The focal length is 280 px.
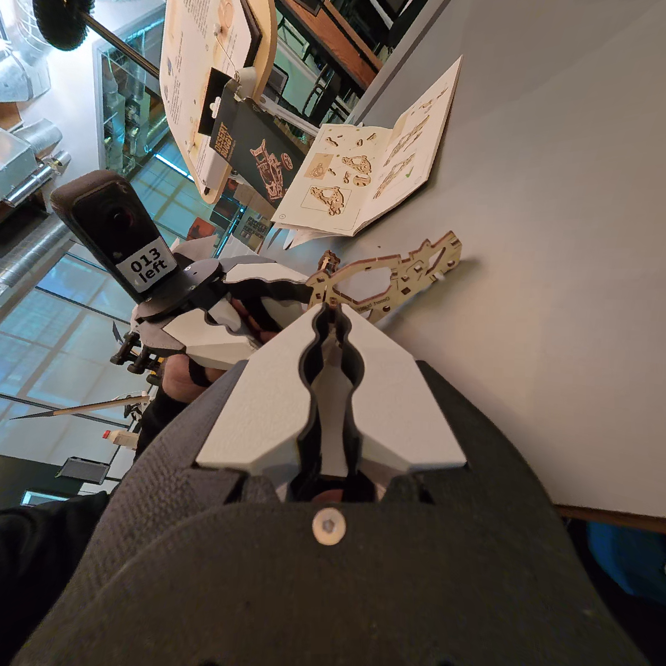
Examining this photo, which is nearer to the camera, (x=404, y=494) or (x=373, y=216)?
(x=404, y=494)

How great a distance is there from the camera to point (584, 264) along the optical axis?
0.303ft

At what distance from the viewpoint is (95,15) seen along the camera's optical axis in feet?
8.119

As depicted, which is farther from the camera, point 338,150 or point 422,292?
point 338,150

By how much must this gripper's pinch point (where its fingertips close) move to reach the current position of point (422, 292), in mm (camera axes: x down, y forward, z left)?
(-7, 2, -49)

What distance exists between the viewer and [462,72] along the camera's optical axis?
0.782 ft

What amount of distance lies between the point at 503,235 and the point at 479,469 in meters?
0.107

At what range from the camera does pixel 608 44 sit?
0.123m

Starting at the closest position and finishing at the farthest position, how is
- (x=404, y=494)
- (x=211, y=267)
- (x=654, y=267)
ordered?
1. (x=404, y=494)
2. (x=654, y=267)
3. (x=211, y=267)

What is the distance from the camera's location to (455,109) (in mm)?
220

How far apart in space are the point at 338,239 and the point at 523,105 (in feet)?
0.626

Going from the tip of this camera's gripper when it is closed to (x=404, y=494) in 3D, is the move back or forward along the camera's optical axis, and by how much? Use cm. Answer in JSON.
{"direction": "back", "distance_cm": 9.5}

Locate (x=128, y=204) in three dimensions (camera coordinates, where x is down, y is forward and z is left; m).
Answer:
(-0.086, 0.188, 0.138)

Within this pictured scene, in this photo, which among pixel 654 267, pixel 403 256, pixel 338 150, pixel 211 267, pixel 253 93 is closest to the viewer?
pixel 654 267

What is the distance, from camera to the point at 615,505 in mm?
64

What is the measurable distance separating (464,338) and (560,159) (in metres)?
0.085

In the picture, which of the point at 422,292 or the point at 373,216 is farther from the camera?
the point at 373,216

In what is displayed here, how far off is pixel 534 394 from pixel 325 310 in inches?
3.25

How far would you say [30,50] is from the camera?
7.601 ft

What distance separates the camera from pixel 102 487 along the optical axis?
123.65 inches

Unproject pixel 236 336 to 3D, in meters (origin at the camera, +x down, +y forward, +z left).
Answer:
(0.002, 0.152, 0.052)

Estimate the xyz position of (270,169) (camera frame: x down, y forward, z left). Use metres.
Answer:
(-0.233, 0.398, 0.090)

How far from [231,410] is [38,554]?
36.4 cm

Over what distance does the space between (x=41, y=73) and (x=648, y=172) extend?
435.9cm

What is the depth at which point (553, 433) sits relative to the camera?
0.261 feet

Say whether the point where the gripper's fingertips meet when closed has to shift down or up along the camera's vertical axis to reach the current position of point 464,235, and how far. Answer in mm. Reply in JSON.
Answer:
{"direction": "up", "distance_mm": 37}

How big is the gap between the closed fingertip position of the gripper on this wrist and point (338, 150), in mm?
257
